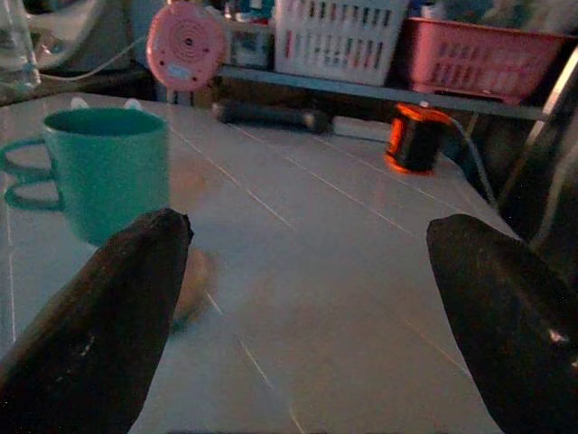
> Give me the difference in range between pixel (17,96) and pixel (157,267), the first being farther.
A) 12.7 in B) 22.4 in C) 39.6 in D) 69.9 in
B
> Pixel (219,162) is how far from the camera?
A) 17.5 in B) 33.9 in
A
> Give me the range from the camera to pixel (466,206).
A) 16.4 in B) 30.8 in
A
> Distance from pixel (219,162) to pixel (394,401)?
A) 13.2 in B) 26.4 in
A
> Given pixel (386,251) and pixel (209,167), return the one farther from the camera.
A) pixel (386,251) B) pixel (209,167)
B
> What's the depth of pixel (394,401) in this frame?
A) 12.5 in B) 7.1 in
B
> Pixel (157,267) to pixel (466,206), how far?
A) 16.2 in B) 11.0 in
A
